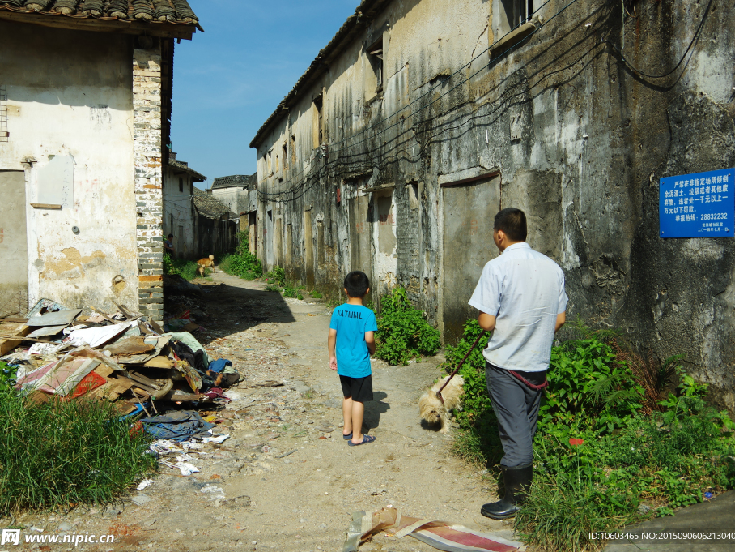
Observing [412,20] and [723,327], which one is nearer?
[723,327]

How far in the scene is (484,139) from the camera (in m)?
6.43

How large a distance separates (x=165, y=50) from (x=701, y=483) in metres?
8.61

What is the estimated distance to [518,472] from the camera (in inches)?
126

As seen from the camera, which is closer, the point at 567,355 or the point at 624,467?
the point at 624,467

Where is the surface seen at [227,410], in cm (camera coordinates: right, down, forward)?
(-144, 138, 531)

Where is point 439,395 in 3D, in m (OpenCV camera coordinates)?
(0.67, 1.11, 4.84)

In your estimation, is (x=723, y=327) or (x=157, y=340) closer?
(x=723, y=327)

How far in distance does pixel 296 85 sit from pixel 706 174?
12617mm

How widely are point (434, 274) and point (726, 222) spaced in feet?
13.9

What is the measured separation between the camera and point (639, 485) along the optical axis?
319 centimetres

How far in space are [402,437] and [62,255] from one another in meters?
5.17

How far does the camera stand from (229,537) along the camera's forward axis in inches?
122

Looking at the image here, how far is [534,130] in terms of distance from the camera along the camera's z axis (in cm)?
554

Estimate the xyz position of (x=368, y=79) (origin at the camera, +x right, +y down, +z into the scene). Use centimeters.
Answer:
(2, -380, 1006)

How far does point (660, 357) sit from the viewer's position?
420 centimetres

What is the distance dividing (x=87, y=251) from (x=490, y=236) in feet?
17.4

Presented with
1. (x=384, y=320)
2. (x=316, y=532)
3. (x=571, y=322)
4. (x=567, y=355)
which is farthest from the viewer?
(x=384, y=320)

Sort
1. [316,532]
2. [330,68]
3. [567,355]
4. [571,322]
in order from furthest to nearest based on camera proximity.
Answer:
[330,68], [571,322], [567,355], [316,532]

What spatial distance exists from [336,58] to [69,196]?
7.32 meters

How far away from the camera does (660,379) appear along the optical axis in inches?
164

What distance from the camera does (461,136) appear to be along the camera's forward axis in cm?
690

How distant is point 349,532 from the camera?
3110 millimetres
